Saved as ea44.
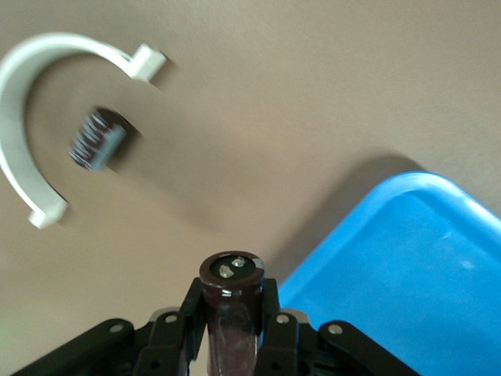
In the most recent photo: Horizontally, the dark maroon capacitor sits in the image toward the left.
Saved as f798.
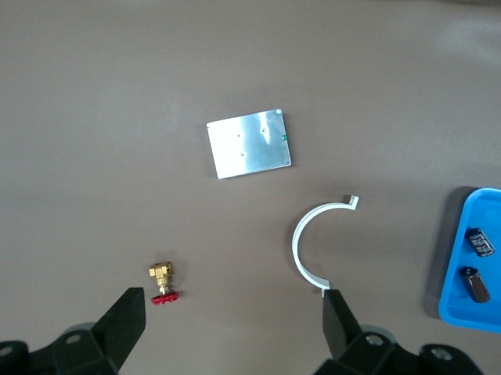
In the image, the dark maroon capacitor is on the right.
